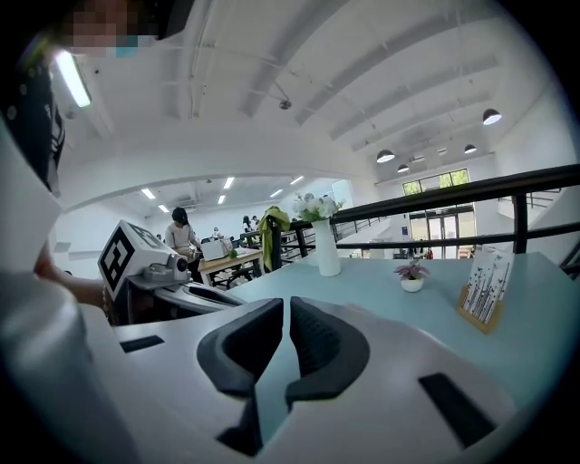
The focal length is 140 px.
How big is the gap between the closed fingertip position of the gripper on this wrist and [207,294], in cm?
10.8

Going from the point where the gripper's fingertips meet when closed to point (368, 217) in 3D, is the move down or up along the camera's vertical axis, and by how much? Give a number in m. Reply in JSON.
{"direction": "up", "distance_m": 0.125}

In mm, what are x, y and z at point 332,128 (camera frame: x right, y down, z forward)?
(1327, -3123, 3539)

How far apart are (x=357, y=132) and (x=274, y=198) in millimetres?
3757

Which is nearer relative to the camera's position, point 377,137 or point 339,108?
point 339,108

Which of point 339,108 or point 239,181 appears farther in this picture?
point 239,181

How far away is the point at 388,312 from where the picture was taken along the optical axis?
0.840 ft

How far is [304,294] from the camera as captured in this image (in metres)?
0.456

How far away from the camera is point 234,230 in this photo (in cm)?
494.9

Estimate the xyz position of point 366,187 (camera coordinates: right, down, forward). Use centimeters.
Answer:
(332.3, -184.0, 527.5)

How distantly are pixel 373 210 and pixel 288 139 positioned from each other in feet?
11.071

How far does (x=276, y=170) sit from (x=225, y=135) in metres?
1.310

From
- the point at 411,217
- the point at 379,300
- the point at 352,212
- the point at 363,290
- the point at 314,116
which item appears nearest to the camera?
the point at 379,300

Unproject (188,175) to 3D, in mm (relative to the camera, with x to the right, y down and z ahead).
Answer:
(-1670, -919, 1916)

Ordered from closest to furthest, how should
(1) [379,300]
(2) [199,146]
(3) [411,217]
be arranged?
(1) [379,300], (2) [199,146], (3) [411,217]

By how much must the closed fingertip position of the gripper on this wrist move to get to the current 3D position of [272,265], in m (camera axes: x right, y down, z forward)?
(-0.136, 0.259, 1.062)

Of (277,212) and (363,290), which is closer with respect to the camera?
(363,290)

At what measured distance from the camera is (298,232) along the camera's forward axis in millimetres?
1225

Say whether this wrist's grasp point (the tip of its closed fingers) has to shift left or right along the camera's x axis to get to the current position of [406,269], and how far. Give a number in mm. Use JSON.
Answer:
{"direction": "right", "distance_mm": 323}

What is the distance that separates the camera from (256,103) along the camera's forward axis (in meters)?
2.137

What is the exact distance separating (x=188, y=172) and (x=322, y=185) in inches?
180.28

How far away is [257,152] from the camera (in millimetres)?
2658

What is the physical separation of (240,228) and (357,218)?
4.795 m

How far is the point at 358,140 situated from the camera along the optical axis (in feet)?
12.845

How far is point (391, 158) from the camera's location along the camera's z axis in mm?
2968

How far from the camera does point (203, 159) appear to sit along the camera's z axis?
6.724ft

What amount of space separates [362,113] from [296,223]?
4.037 meters
